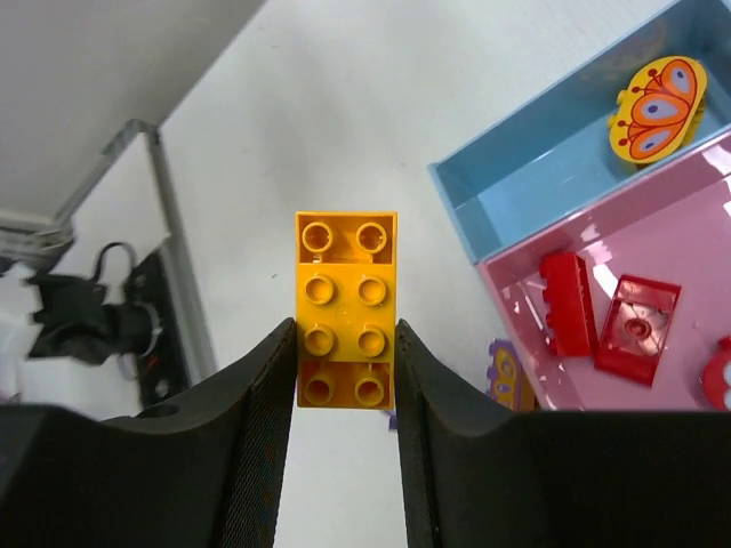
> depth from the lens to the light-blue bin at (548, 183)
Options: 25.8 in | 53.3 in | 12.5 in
12.5 in
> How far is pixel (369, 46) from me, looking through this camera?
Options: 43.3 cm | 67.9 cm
43.3 cm
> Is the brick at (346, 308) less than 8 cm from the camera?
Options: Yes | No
No
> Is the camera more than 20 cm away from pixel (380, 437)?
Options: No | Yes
Yes
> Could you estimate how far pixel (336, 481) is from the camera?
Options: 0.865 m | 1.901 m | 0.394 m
0.394 m
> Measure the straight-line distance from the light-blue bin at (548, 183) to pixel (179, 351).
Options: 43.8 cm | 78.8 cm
43.8 cm
